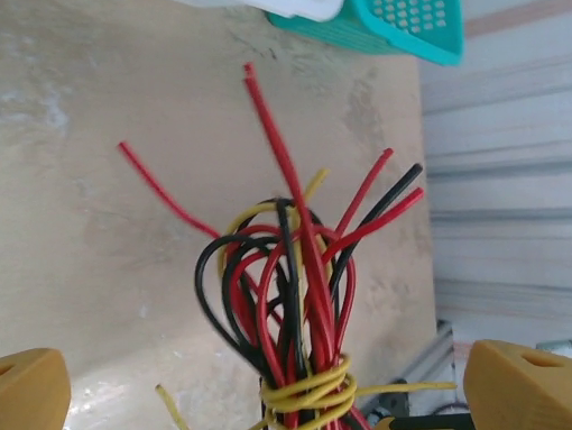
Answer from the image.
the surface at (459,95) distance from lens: 0.718 metres
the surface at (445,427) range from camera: 0.186 metres
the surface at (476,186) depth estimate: 0.717 metres
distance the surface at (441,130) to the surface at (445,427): 0.629 metres
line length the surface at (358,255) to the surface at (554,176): 0.352 metres
